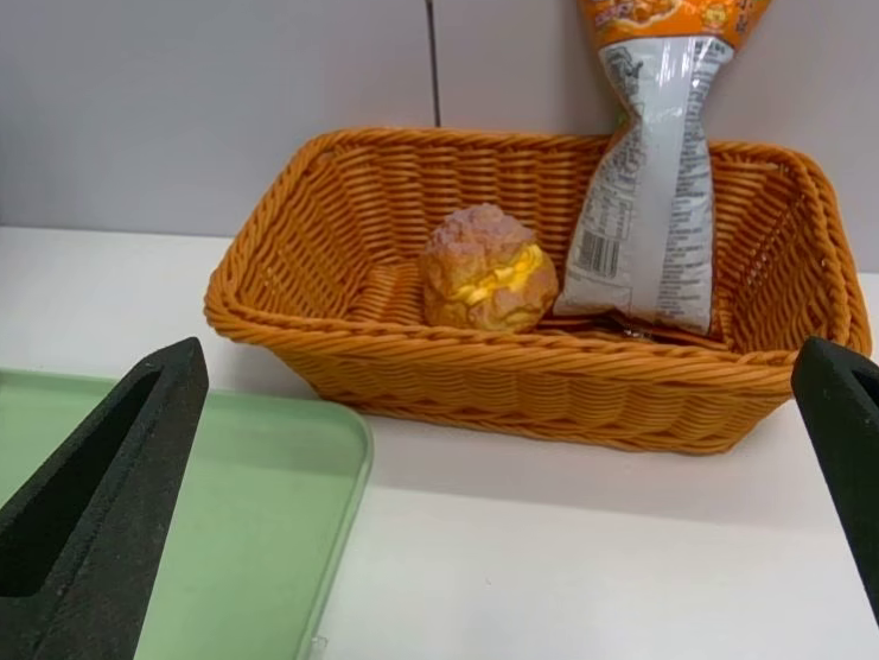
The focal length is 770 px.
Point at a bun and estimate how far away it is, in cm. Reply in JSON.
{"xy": [489, 285], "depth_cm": 41.5}
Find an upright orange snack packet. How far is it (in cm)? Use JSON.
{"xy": [651, 214], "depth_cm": 38.0}
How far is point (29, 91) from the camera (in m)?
0.508
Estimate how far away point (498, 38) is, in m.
0.424
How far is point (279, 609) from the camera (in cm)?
33.9
